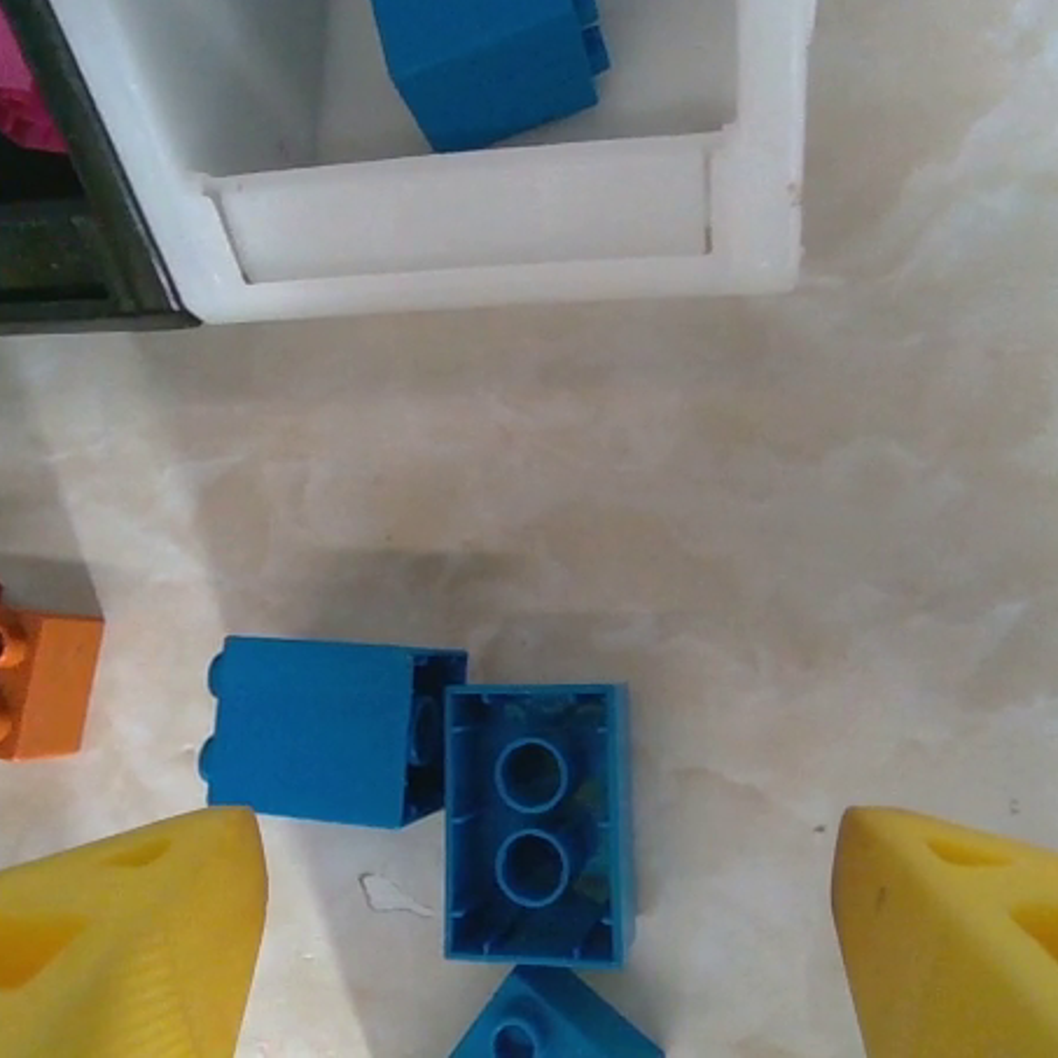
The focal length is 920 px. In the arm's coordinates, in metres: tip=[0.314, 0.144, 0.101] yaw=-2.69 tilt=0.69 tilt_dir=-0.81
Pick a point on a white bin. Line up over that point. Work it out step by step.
White bin: pixel (293, 195)
Spot straight below the gripper: (664, 777)
Offset right in the image ≈ -0.058 m
Offset up in the image ≈ 0.107 m
Image right, in the arm's axes = (cos(yaw), sin(yaw)) = (cos(-2.69), sin(-2.69)) = (-0.900, -0.436)
Image up, in the arm's axes = (-sin(yaw), cos(yaw)) = (0.436, -0.900)
Move = offset right × image right + offset up × image up = -0.058 × (-0.900, -0.436) + 0.107 × (0.436, -0.900) = (0.099, -0.071) m
Target = tip + move = (0.314, 0.144) + (0.099, -0.071) = (0.413, 0.073) m
Distance to move = √(0.099² + (-0.071)²) = 0.122 m
Already lined up (within 0.02 m)? 0.122 ≥ 0.02, so no
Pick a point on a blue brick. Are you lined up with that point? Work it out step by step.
Blue brick: pixel (328, 732)
Spot straight below the gripper: (664, 777)
Offset right in the image ≈ -0.056 m
Offset up in the image ≈ 0.011 m
Image right, in the arm's axes = (cos(yaw), sin(yaw)) = (cos(-2.69), sin(-2.69)) = (-0.900, -0.436)
Image up, in the arm's axes = (-sin(yaw), cos(yaw)) = (0.436, -0.900)
Move = offset right × image right + offset up × image up = -0.056 × (-0.900, -0.436) + 0.011 × (0.436, -0.900) = (0.055, 0.015) m
Target = tip + move = (0.314, 0.144) + (0.055, 0.015) = (0.369, 0.159) m
Distance to move = √(0.055² + 0.015²) = 0.057 m
Lined up (within 0.02 m)? 0.057 ≥ 0.02, so no
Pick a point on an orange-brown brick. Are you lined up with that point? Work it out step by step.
Orange-brown brick: pixel (1, 685)
Spot straight below the gripper: (664, 777)
Offset right in the image ≈ -0.138 m
Offset up in the image ≈ 0.019 m
Image right, in the arm's axes = (cos(yaw), sin(yaw)) = (cos(-2.69), sin(-2.69)) = (-0.900, -0.436)
Image up, in the arm's axes = (-sin(yaw), cos(yaw)) = (0.436, -0.900)
Move = offset right × image right + offset up × image up = -0.138 × (-0.900, -0.436) + 0.019 × (0.436, -0.900) = (0.132, 0.043) m
Target = tip + move = (0.314, 0.144) + (0.132, 0.043) = (0.446, 0.187) m
Distance to move = √(0.132² + 0.043²) = 0.139 m
Lined up (within 0.02 m)? 0.139 ≥ 0.02, so no
